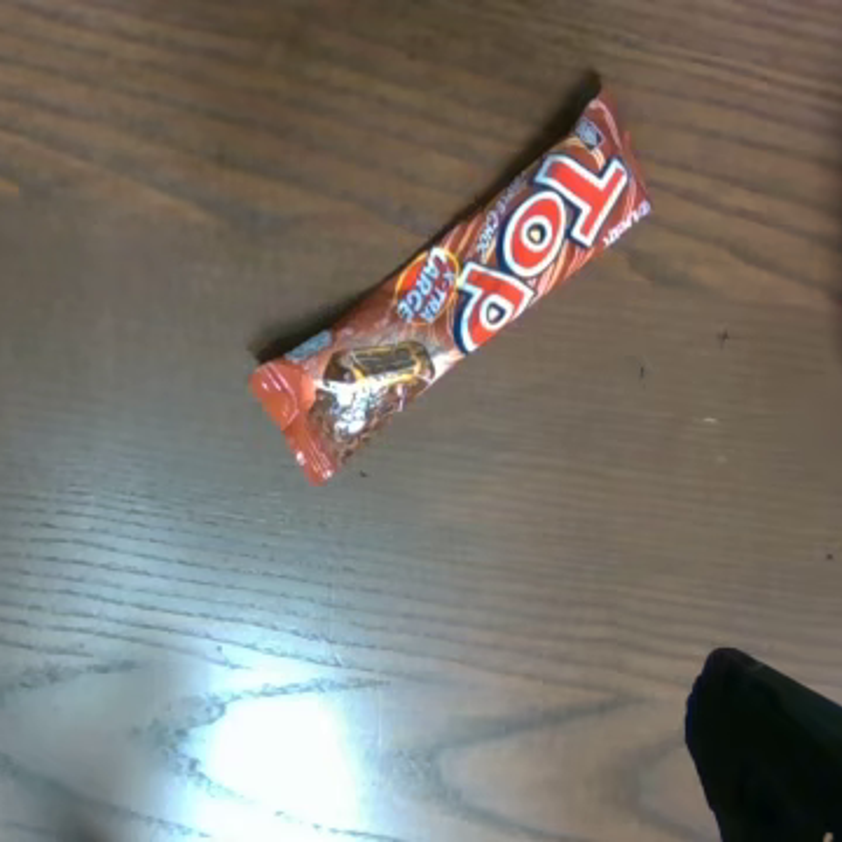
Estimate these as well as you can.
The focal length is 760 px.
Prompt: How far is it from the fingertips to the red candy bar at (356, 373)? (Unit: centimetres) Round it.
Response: 19 centimeters

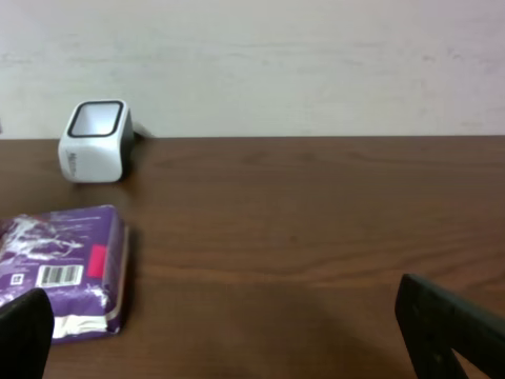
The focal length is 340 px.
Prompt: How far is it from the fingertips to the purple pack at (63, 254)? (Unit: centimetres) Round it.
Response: 22 centimeters

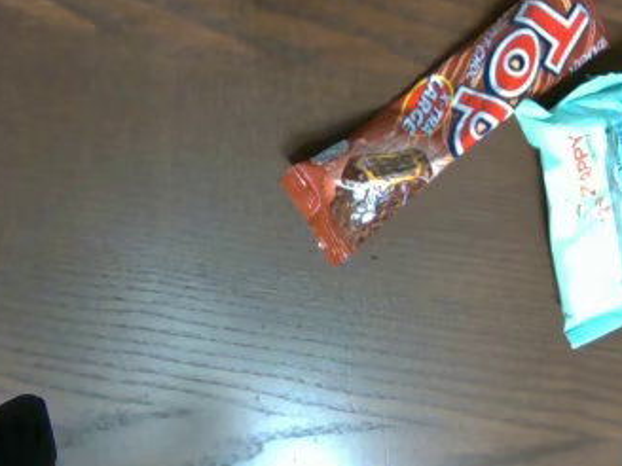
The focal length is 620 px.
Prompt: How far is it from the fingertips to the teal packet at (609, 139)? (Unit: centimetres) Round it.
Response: 23 centimeters

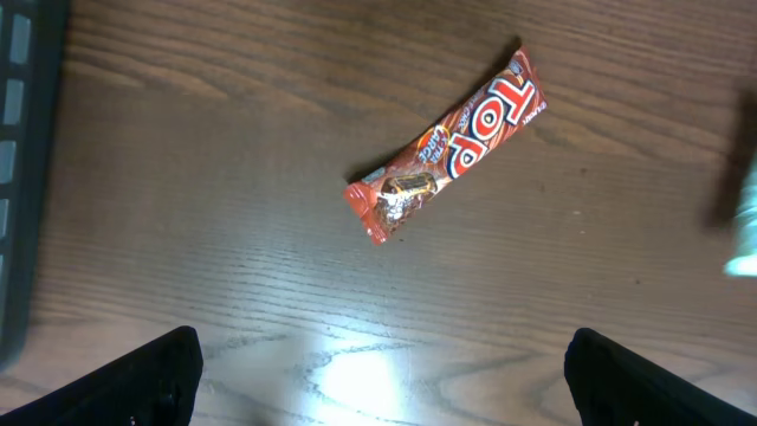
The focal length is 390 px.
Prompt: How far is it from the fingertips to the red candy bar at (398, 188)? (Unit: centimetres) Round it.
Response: 19 centimeters

